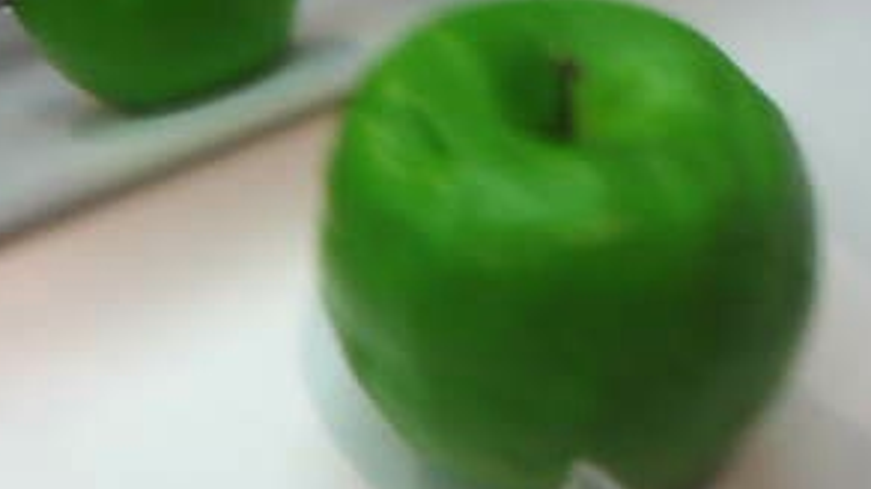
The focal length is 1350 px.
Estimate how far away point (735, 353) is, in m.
0.195
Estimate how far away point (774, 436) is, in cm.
24.1
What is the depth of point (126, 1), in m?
0.269
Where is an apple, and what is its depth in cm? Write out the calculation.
Pixel: (568, 243)
Opposite edges: (319, 297), (814, 220)
Size in pixels = sqrt((814 - 319)**2 + (297 - 220)**2) = 501 px
Actual size ~ 7.6 cm
Distance from the camera = focal length * actual size / size in pixels = 1350 * 7.6 / 501 = 20.5 cm
